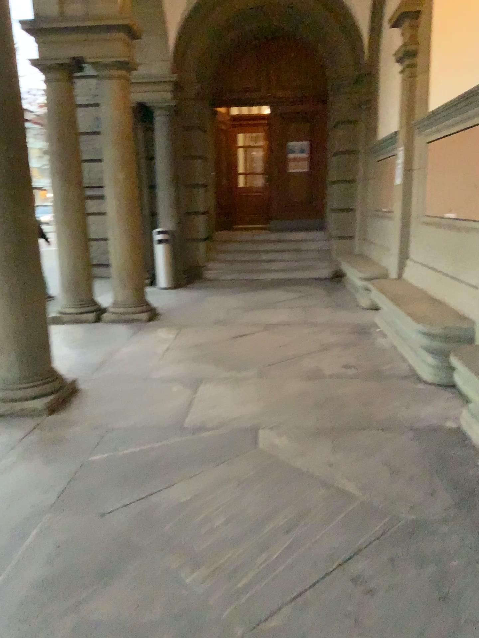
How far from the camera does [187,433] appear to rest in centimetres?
337

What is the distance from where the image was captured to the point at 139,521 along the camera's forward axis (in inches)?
96.8

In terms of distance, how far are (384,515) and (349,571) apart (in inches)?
16.9

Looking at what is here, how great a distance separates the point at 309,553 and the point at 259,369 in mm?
2416

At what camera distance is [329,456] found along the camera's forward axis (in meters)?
3.04

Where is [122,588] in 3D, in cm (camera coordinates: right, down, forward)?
(-45, 106, 203)

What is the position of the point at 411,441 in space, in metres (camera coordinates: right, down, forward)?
(1.04, 0.78, 3.19)

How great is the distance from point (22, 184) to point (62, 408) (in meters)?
1.60

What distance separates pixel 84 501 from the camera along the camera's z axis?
263cm

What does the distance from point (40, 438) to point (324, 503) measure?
72.7 inches

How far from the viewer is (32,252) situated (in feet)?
12.5

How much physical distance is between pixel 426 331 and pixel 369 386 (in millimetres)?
632

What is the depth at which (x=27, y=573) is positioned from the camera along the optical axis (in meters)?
2.12

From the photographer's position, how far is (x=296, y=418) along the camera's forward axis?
3564 millimetres

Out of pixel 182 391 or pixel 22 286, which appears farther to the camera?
pixel 182 391

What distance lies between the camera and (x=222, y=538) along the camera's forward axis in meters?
2.32

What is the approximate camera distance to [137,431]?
3434mm

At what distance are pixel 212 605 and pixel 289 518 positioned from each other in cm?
63

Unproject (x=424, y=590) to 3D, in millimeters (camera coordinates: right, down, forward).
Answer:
(696, 1046, 1991)
